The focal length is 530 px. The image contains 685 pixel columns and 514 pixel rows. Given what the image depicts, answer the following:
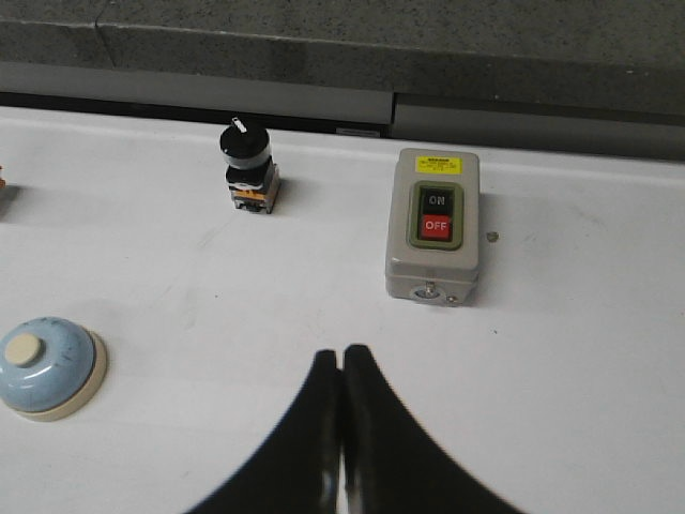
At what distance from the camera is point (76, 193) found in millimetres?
425

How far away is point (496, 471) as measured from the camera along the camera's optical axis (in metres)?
0.307

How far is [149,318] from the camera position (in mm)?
364

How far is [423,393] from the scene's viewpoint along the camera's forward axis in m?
0.333

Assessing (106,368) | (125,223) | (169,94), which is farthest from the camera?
(169,94)

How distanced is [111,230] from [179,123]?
11.8 cm

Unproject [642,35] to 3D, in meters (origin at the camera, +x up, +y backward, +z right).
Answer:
(0.147, -0.374, 0.214)

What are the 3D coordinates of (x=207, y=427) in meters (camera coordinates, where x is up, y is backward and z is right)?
(-0.112, -0.324, -0.080)

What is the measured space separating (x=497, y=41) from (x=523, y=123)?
79mm

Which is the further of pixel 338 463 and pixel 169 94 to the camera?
pixel 169 94

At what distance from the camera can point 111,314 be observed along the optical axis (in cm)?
36.6

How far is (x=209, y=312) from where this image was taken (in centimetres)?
36.6

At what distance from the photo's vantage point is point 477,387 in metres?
0.334

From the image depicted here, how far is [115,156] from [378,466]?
435mm

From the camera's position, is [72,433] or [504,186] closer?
[72,433]

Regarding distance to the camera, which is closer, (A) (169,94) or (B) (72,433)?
(B) (72,433)

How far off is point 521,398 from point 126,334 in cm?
26.0

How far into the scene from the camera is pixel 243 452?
1.036ft

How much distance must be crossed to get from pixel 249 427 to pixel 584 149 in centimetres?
34.0

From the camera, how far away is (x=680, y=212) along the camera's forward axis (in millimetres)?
406

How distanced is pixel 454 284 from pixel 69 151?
33.8cm

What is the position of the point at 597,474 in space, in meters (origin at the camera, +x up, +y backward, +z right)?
(-0.132, -0.305, 0.148)

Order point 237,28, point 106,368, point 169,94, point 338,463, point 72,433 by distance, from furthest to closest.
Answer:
point 169,94 → point 237,28 → point 106,368 → point 72,433 → point 338,463
